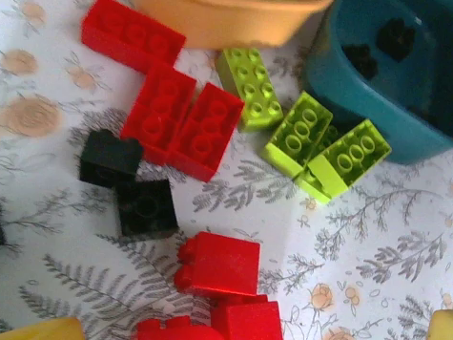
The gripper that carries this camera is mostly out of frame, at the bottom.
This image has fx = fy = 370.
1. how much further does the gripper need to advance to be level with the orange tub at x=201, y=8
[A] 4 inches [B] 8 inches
[B]
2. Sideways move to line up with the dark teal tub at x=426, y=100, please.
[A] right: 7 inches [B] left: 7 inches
[A]
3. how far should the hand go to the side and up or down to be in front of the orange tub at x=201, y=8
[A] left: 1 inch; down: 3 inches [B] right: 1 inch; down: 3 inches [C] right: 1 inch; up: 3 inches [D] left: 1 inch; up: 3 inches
[D]
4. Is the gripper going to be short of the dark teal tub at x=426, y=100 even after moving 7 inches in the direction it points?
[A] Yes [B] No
[A]
